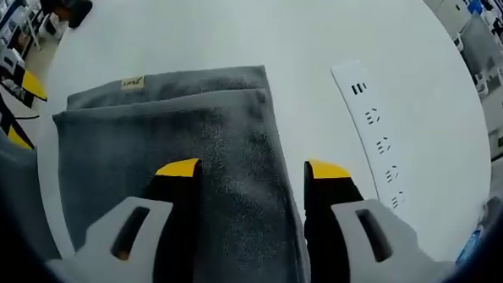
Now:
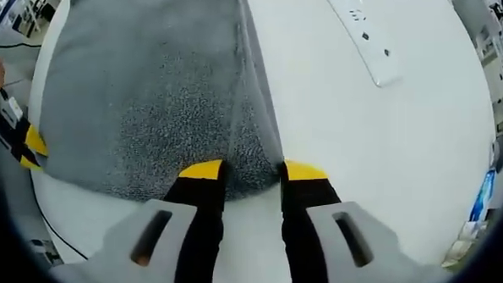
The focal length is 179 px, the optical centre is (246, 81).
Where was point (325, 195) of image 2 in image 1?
on the gripper
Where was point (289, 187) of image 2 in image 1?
on the gripper
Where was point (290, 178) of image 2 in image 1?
on the gripper
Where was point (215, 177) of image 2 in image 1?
on the gripper
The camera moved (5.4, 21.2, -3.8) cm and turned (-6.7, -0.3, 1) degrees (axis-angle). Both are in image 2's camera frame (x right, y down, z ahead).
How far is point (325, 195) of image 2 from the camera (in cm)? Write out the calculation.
Match in image 1: it moves with the camera, so can't triangulate
Depth ≈ 6.7 cm
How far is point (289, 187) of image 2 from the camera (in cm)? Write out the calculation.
Match in image 1: it moves with the camera, so can't triangulate
Depth ≈ 7.8 cm
